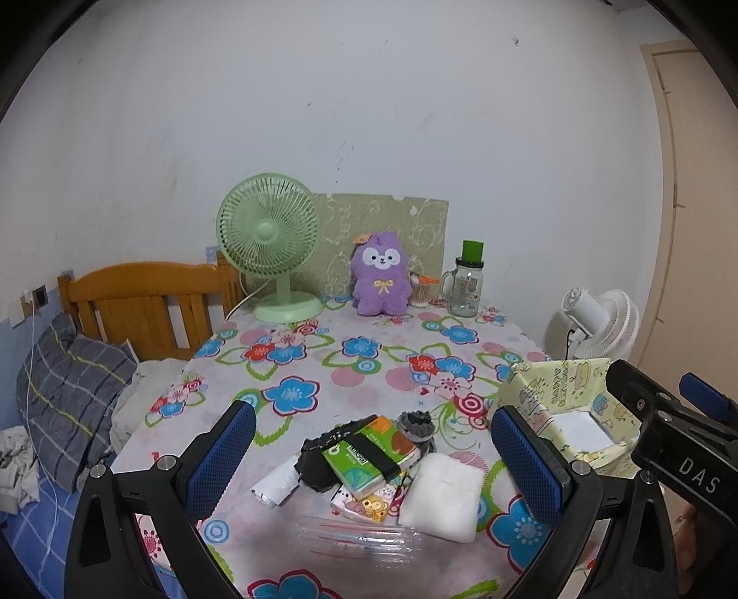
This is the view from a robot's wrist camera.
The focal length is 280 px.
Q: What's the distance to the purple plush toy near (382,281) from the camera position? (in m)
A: 0.657 metres
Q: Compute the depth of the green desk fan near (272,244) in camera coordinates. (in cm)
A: 51.0 centimetres
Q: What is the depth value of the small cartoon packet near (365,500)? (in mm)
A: 218 millimetres
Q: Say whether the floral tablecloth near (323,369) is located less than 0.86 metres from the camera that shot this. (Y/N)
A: Y
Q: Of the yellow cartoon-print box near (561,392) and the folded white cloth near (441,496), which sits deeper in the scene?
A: The yellow cartoon-print box
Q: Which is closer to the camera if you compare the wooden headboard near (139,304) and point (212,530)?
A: Point (212,530)
